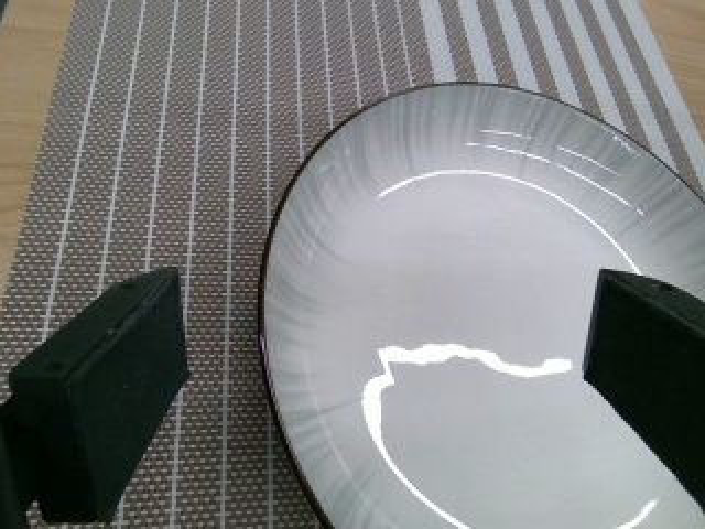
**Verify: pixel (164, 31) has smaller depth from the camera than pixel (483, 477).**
no

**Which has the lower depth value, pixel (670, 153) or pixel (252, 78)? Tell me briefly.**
Going with pixel (252, 78).

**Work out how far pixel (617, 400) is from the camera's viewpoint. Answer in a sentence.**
I'd estimate 3.5 in.

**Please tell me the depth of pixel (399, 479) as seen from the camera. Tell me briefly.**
About 5.6 in.

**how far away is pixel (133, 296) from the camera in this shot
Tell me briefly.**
About 3.2 in.

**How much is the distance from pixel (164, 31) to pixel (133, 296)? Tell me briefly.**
About 5.9 in apart.

